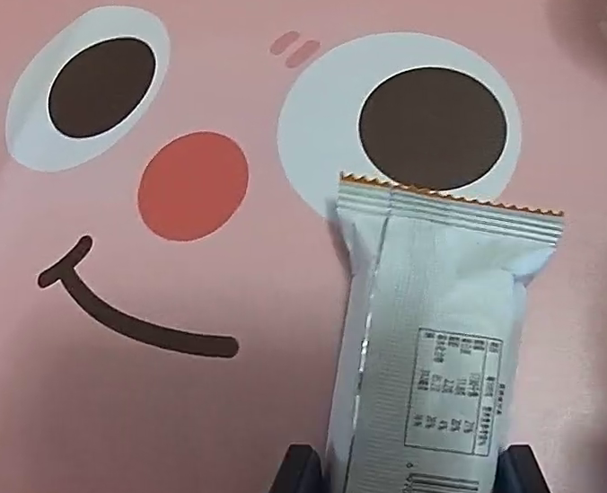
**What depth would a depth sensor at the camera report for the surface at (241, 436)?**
12.9 cm

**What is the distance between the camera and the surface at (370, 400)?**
10.8 cm

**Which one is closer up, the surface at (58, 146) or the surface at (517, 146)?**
The surface at (517, 146)

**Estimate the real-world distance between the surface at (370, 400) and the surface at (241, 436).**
3.9 cm

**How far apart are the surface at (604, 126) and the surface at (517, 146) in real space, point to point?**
2.9 cm

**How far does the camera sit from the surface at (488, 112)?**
14.7 cm

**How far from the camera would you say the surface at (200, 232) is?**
14.9 cm

